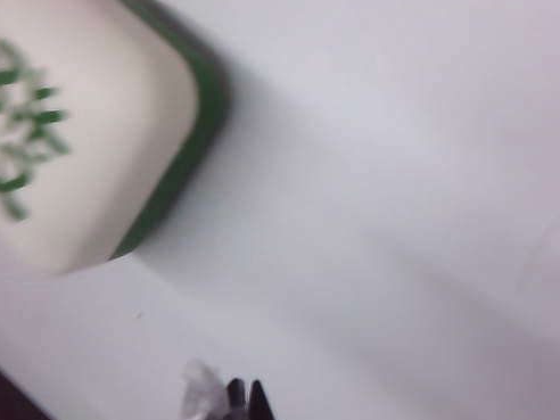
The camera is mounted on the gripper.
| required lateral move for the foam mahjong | left |
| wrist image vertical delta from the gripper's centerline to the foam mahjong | up 1.4 centimeters |
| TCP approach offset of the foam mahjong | 9.6 centimeters |
